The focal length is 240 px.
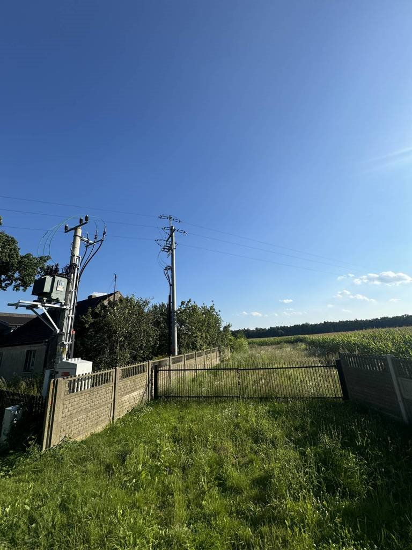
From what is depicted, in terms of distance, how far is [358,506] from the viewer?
3654 mm

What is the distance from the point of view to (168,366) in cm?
1204

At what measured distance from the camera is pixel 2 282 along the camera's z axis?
1847 centimetres

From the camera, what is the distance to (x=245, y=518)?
3662mm

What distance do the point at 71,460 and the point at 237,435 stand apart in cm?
401

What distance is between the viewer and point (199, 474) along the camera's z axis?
15.7 ft

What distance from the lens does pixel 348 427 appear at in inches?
244

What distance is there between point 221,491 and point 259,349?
33581mm

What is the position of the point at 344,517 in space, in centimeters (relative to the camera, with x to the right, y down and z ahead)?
(199, 348, 344)

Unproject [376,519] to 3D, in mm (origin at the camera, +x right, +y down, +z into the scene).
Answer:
(2422, 3464, 3396)

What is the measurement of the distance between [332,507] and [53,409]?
6.19 m

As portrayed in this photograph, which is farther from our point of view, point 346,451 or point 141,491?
point 346,451

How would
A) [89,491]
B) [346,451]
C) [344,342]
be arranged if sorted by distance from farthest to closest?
[344,342]
[346,451]
[89,491]

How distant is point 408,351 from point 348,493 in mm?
12168

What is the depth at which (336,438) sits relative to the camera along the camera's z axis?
18.6ft

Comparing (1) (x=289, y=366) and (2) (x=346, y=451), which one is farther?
(1) (x=289, y=366)

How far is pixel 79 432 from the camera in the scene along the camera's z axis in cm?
663

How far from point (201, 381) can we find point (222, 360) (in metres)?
14.1

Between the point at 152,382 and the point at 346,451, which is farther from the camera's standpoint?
the point at 152,382

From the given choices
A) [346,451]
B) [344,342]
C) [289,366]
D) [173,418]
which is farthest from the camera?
[344,342]

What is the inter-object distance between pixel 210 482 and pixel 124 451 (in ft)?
7.62

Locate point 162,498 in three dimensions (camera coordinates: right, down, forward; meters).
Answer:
(-0.76, 3.88, 4.16)

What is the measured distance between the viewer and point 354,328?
232 ft
